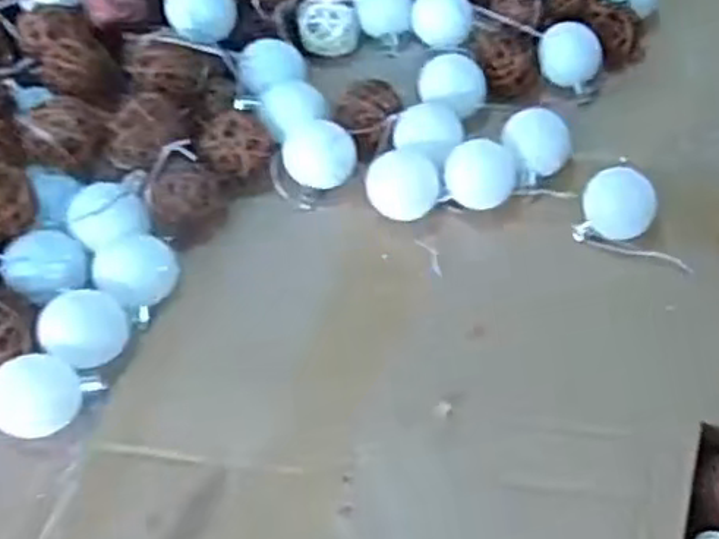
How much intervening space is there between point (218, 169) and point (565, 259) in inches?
7.86

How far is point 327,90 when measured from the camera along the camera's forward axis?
57.7 centimetres

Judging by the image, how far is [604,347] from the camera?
1.404 ft

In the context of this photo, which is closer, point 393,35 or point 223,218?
point 223,218

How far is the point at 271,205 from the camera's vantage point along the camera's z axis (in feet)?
1.726

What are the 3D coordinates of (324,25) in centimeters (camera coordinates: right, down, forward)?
(-1.9, -15.5, 57.7)

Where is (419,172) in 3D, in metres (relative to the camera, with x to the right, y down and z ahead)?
(0.035, -0.054, 0.491)

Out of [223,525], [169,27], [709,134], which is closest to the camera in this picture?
[223,525]

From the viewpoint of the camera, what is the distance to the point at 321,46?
58.5 centimetres

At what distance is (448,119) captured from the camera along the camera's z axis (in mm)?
511

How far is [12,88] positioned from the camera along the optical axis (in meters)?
0.578

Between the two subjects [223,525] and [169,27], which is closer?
[223,525]

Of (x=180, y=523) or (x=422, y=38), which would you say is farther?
(x=422, y=38)

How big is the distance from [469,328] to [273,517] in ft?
0.423

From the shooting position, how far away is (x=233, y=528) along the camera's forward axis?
410 millimetres

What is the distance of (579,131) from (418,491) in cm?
24.7

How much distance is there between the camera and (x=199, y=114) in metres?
0.545

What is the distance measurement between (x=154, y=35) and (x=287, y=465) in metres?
0.271

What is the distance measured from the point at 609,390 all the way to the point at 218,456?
0.618 feet

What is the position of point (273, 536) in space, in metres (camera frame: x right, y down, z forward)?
(-0.035, 0.118, 0.404)

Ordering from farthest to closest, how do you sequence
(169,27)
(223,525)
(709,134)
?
(169,27) > (709,134) > (223,525)

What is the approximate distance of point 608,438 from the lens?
40.3cm

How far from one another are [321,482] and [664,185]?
0.250 metres
